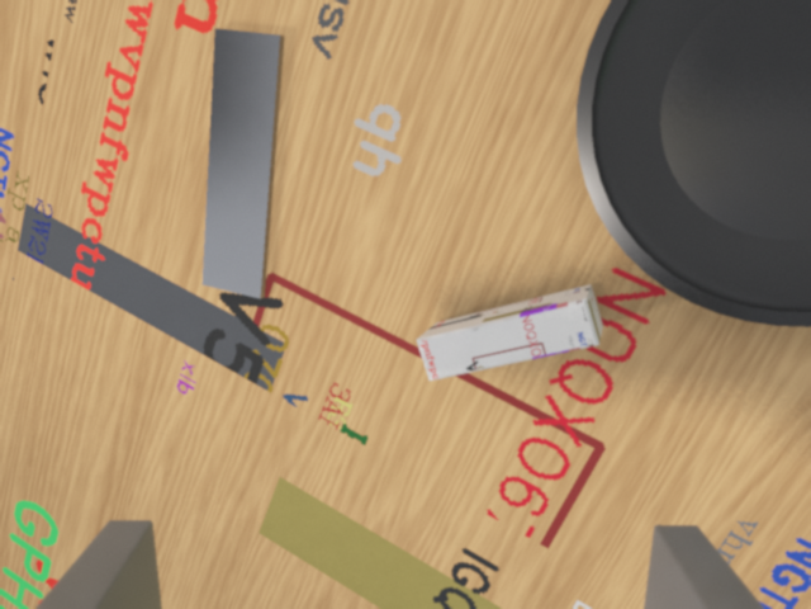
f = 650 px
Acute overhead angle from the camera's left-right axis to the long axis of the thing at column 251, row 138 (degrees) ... 82 degrees
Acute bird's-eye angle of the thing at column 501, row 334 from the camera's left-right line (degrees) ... 19 degrees
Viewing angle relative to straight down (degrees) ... 23 degrees
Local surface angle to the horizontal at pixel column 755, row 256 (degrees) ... 20 degrees
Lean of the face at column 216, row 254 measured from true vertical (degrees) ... 90 degrees
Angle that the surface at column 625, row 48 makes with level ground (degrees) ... 28 degrees
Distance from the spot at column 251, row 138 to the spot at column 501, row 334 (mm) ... 131 millimetres
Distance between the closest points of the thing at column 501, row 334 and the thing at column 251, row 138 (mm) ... 78 millimetres
